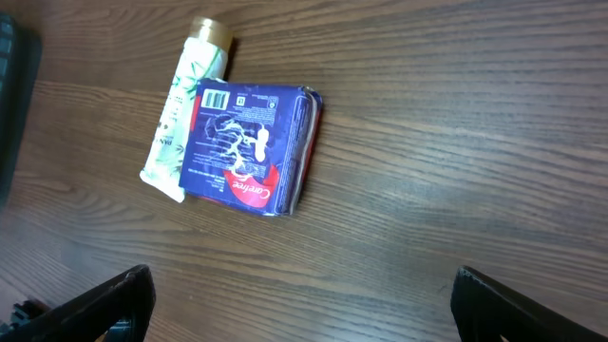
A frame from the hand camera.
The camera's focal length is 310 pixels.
(1) Hey, can you tell me if the blue packet is narrower than 12 in?
A) No B) Yes
Solution: B) Yes
(2) If the small barcode at (x=216, y=98) had to go to where the blue packet at (x=254, y=122) is, what would the move be in the camera's left/right, up/down and forward/back directions?
A) right by 1.6 in, then up by 1.1 in, then back by 0.8 in B) left by 1.6 in, then up by 1.1 in, then back by 0.8 in C) right by 1.6 in, then down by 1.1 in, then back by 0.8 in D) left by 1.6 in, then down by 1.1 in, then back by 0.8 in
Solution: C) right by 1.6 in, then down by 1.1 in, then back by 0.8 in
(3) Starting at the blue packet in the picture, would you move down or up to reach the white Pantene bottle?
A) up B) down
Solution: A) up
(4) Does the white Pantene bottle need to be pushed right or left to be horizontally centred in the photo?
A) left B) right
Solution: B) right
